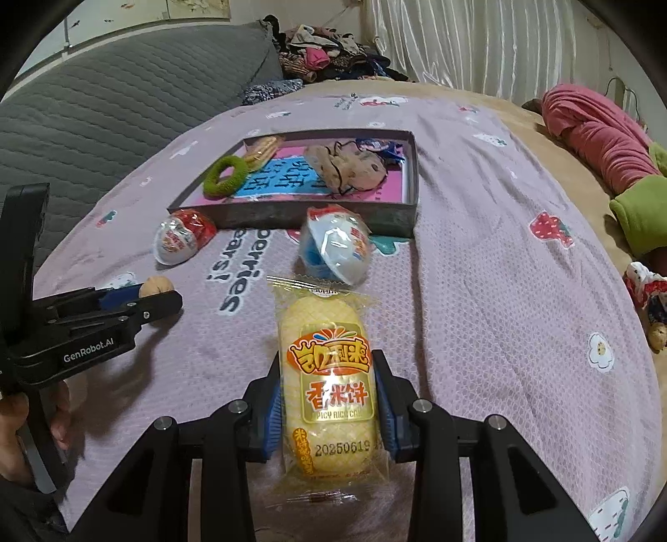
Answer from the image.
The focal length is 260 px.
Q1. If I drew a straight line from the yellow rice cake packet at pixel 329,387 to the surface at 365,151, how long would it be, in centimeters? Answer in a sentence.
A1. Taking depth into account, the yellow rice cake packet at pixel 329,387 and the surface at 365,151 are 28.3 centimeters apart.

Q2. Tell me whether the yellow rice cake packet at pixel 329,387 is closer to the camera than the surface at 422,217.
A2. Yes.

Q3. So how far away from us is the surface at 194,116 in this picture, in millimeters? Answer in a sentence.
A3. The camera sees the surface at 194,116 at a depth of 737 millimeters.

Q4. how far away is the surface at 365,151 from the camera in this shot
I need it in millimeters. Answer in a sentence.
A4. Along the camera's viewing axis, the surface at 365,151 is 278 millimeters out.

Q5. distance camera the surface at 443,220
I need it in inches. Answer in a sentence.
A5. From the lens, the surface at 443,220 is about 9.0 inches away.

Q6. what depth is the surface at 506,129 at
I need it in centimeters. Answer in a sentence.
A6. From the viewpoint of this photo, the surface at 506,129 is 42.6 centimeters away.

